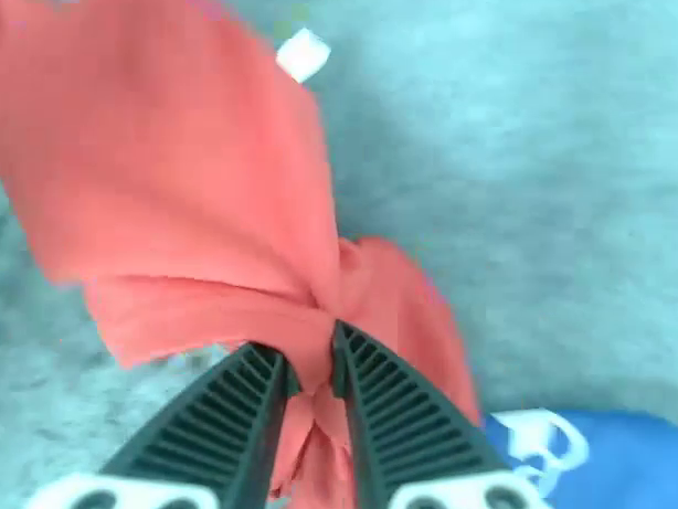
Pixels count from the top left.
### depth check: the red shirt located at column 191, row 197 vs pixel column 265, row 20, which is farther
Pixel column 265, row 20

